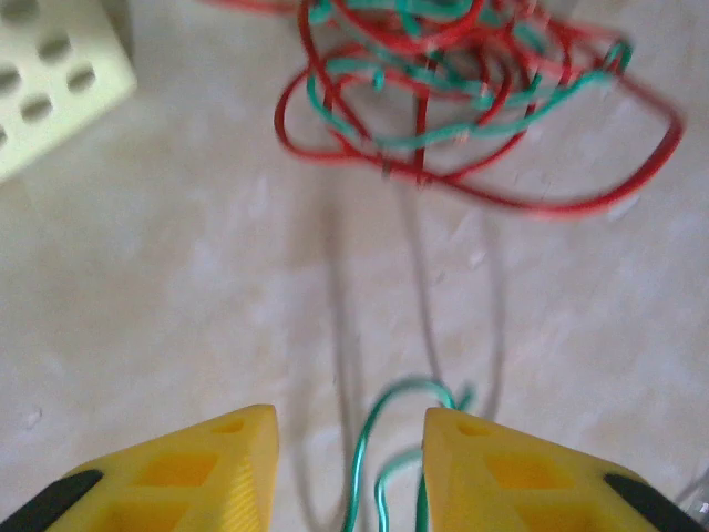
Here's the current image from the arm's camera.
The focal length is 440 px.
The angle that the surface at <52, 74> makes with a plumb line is 1 degree.
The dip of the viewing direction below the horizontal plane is 79 degrees.
